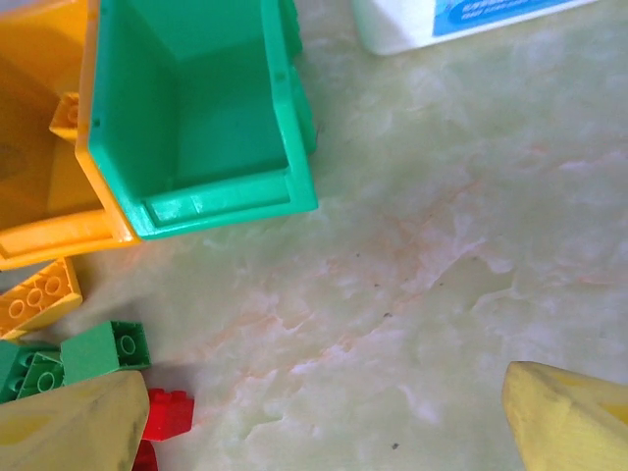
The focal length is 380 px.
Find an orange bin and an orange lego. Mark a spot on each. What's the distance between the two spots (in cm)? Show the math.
Orange bin: pixel (57, 195), depth ≈ 31.4 cm
Orange lego: pixel (49, 294), depth ≈ 26.8 cm
Gap across the image ≈ 8.0 cm
Depth gap = 31.4 − 26.8 = 4.6 cm
Straight-line distance = √(gap across the image² + depth gap²) = √(8.0² + 4.6²) = 9.2 cm
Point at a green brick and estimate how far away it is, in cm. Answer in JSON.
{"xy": [112, 347], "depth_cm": 23.4}
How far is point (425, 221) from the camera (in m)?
0.242
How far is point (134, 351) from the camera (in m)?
0.252
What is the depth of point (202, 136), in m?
0.298
